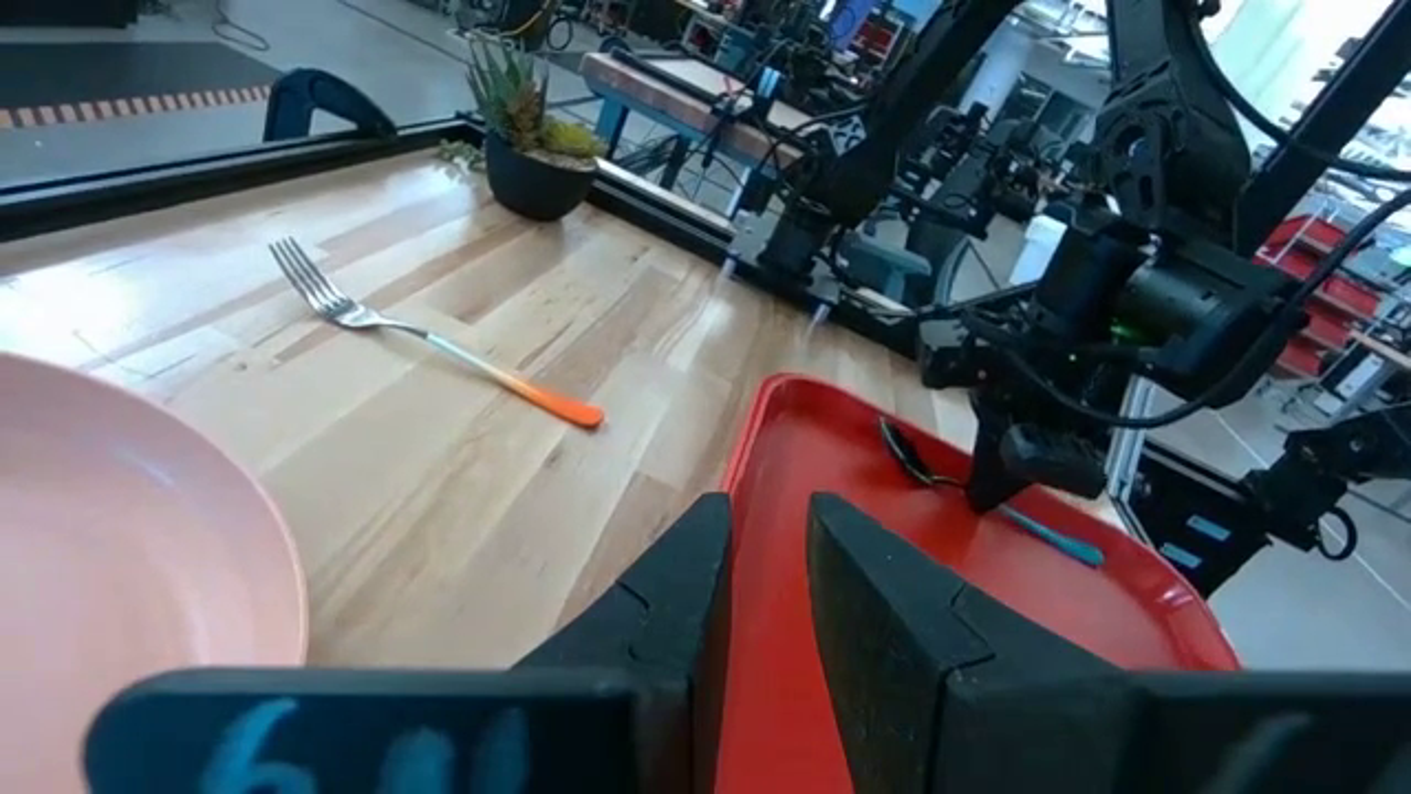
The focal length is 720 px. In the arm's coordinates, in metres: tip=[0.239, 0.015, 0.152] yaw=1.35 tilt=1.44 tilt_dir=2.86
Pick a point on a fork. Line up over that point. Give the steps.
Fork: at (340, 309)
Spot straight below the gripper: below the picture
Gap right in the picture ≈ -0.175 m
Gap up in the picture ≈ 0.296 m
Picture right, in the arm's axes = (cos(yaw), sin(yaw)) = (cos(1.35), sin(1.35)) = (0.219, 0.976)
Picture up, in the arm's axes = (-sin(yaw), cos(yaw)) = (-0.976, 0.219)
Move = gap right · picture right + gap up · picture up = -0.175 · (0.219, 0.976) + 0.296 · (-0.976, 0.219) = (-0.327, -0.106) m
New position = tip + move = (0.239, 0.015) + (-0.327, -0.106) = (-0.088, -0.091) m
Distance to move = √((-0.327)² + (-0.106)²) = 0.344 m
Lined up before moving (within 0.02 m)? 0.344 ≥ 0.02, so no
